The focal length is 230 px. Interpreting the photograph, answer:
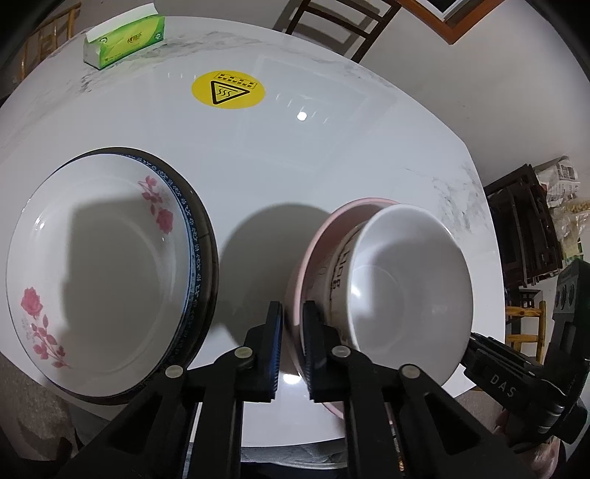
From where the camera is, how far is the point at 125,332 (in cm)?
12.5

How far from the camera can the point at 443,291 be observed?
143mm

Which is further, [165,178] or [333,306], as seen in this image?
[165,178]

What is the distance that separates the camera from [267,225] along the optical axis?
0.199 metres

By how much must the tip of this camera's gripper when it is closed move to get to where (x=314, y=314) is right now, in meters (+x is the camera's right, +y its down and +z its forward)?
(0.010, -0.005, -0.028)

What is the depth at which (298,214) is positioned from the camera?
0.214 m

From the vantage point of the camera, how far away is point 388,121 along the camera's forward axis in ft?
1.139

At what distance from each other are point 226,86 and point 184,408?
32.4cm

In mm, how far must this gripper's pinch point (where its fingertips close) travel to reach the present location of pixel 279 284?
58

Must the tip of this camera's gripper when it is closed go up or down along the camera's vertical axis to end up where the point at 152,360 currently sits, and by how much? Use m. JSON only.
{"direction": "down", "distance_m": 0.035}

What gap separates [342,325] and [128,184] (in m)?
0.172

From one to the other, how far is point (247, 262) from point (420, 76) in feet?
4.392

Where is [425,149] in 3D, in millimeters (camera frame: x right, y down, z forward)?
(269, -207, 374)

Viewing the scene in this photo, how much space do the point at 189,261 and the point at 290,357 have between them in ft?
0.364

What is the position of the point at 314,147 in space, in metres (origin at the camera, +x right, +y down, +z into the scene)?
(0.024, -0.122, 0.249)

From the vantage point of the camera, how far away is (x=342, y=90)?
0.325 meters

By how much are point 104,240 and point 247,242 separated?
12.5 cm

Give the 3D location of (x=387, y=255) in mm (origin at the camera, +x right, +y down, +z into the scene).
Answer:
(70, 4, 161)

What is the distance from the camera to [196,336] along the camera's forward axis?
12.7 cm

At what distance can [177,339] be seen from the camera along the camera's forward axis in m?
0.114

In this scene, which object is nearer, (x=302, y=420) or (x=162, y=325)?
(x=162, y=325)

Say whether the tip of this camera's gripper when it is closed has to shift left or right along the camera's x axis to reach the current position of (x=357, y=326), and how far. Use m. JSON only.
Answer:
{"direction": "right", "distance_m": 0.047}

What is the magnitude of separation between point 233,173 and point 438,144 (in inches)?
19.52

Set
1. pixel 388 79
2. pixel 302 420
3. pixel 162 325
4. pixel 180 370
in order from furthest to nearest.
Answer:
pixel 388 79, pixel 302 420, pixel 162 325, pixel 180 370

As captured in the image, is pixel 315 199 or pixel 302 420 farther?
pixel 315 199

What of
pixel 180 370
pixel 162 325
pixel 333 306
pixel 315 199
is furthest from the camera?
pixel 315 199

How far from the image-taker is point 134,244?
14.5 centimetres
